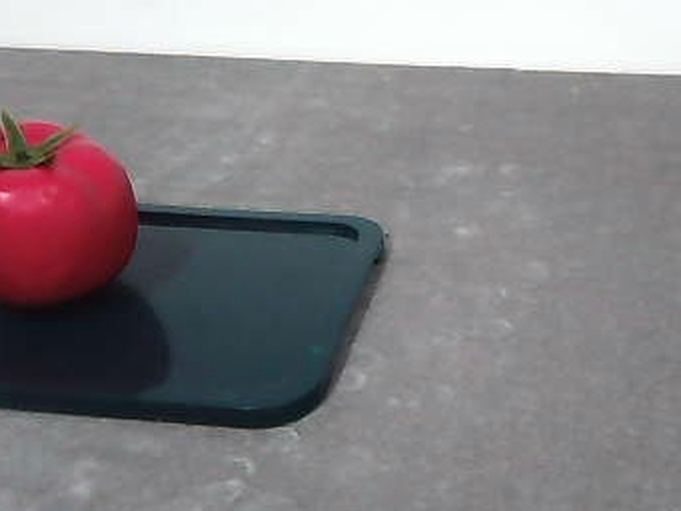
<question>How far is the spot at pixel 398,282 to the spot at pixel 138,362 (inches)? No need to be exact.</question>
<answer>Approximately 5 inches</answer>
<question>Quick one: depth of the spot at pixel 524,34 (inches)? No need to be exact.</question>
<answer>Approximately 27 inches</answer>
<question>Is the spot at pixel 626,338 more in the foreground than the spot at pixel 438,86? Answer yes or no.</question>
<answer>Yes</answer>
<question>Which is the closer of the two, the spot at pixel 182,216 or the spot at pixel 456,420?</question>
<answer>The spot at pixel 456,420</answer>
